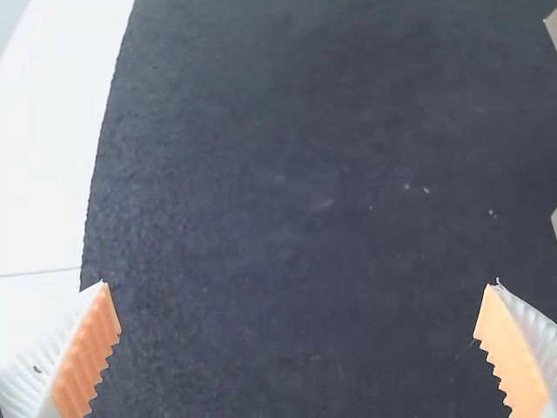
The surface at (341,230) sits 377 millimeters from the camera.
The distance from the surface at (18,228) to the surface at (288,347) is 313 millimeters.
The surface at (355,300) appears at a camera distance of 350 millimeters.
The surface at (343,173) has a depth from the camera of 400 millimeters.
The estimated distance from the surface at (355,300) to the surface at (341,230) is 58 millimeters.
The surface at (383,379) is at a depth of 320 millimeters.
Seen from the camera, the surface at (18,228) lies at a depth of 425 millimeters.
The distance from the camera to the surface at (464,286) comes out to 344 millimeters.
